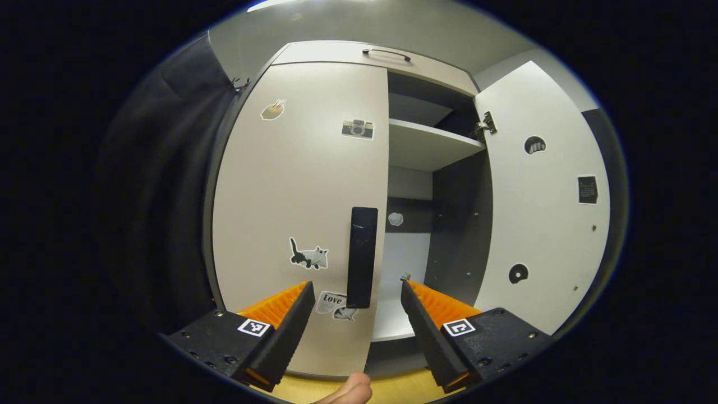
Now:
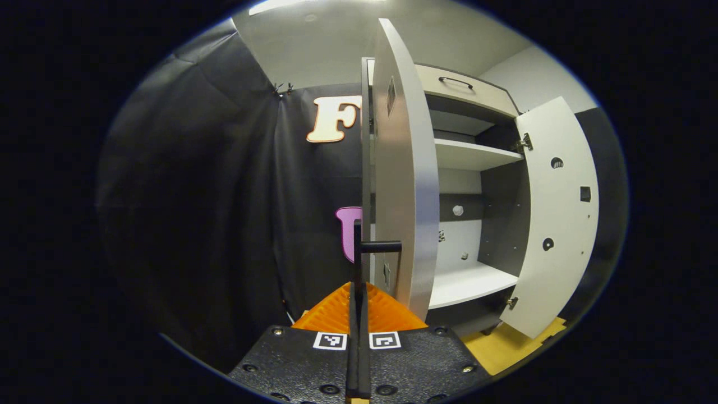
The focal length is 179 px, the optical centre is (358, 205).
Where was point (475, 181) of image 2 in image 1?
[426, 185]
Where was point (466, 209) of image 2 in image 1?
[409, 218]
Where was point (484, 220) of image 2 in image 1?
[433, 234]
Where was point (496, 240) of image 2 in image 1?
[446, 262]
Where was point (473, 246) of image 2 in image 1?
[418, 266]
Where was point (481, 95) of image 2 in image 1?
[422, 67]
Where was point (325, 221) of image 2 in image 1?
hidden
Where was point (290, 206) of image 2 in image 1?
hidden
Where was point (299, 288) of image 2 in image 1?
hidden
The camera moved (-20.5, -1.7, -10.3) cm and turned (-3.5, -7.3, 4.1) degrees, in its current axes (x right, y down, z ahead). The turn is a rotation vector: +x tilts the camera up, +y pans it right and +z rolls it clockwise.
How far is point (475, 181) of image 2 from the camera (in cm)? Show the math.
In image 1: (426, 185)
Lens distortion: too large to triangulate
Depth by eye ≈ 61.5 cm
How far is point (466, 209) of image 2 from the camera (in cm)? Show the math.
In image 1: (409, 218)
Lens distortion: too large to triangulate
Depth by eye ≈ 62.2 cm
